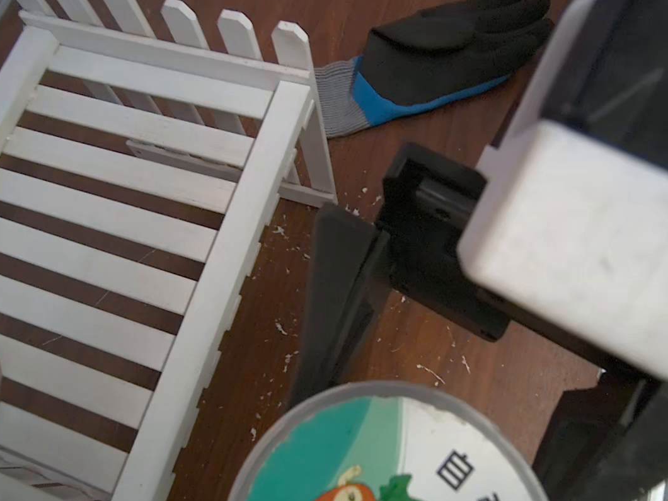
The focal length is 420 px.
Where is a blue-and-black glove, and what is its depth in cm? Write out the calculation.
Pixel: (435, 58)
Edge pixels: (419, 11), (450, 101)
Apparent size = √((450 − 419)² + (101 − 11)²) = 95 px
Actual size ≈ 9.5 cm
Depth = focal length × actual size / apparent size = 420 × 9.5 / 95 = 42.0 cm
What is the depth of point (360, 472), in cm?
10.2
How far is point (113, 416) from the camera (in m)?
0.225
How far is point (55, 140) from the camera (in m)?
0.283
